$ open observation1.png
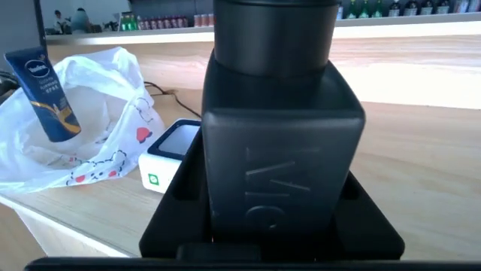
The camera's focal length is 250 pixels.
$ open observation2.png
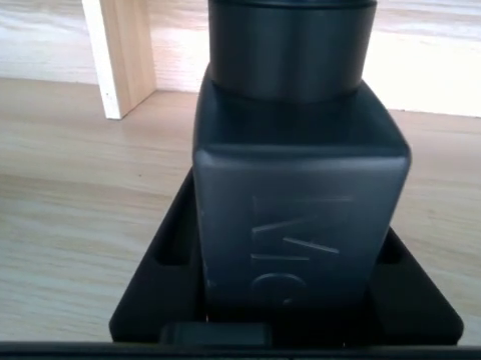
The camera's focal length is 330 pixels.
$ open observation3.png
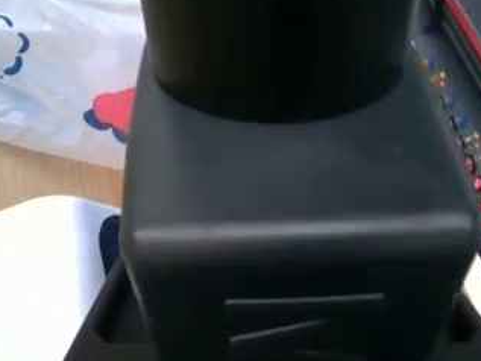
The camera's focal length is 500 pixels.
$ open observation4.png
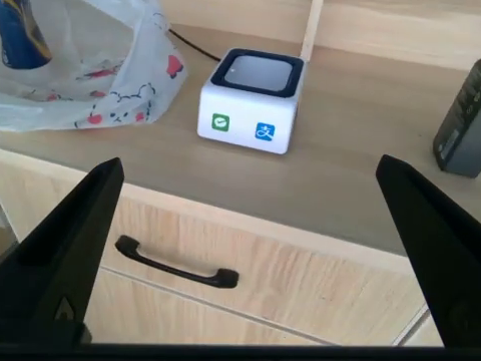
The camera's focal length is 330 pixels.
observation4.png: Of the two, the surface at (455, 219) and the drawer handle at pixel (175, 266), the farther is the drawer handle at pixel (175, 266).
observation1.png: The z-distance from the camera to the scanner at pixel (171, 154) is 33.4 cm.
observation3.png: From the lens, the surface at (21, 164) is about 19.9 cm away.
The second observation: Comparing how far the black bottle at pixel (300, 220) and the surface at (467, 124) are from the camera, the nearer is the black bottle at pixel (300, 220).
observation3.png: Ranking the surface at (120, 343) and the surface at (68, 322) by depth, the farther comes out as the surface at (68, 322).
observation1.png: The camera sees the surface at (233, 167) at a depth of 6.1 cm.
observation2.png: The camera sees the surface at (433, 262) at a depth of 19.4 cm.
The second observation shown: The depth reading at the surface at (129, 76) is 36.1 cm.
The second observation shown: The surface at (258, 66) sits 6.1 cm from the camera.
